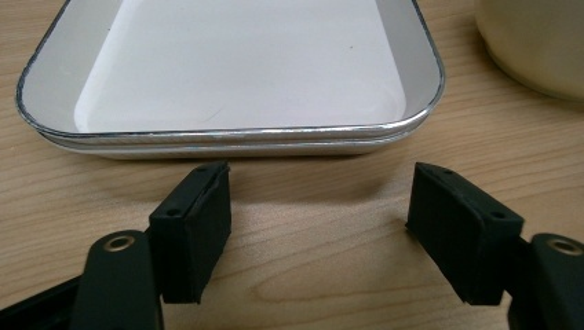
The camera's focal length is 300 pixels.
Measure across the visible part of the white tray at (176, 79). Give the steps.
Physical size ≈ 15.1 cm
Edge pixels: (21, 79), (442, 79)
Size in pixels = 442 - 21 = 421 px
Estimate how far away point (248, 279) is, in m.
0.096
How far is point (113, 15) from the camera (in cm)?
15.5
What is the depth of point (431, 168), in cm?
8.7
